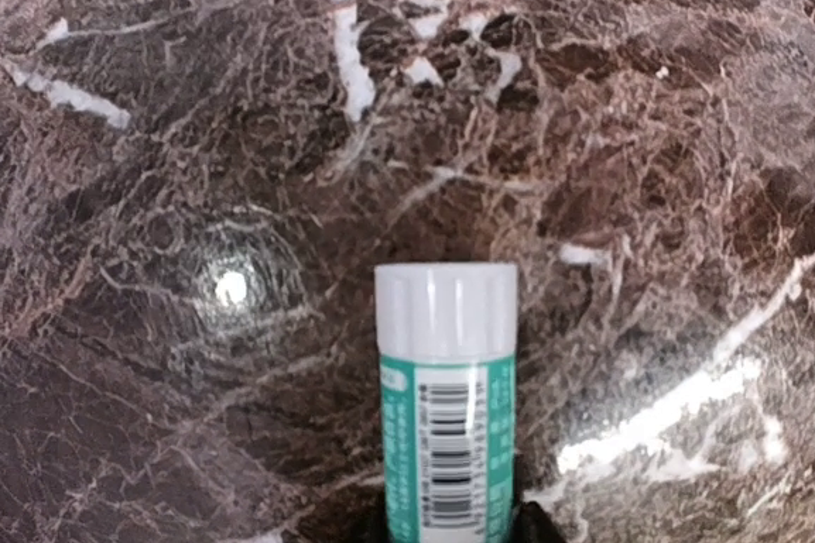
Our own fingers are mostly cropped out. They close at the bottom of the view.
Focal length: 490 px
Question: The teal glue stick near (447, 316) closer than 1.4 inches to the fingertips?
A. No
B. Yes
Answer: A

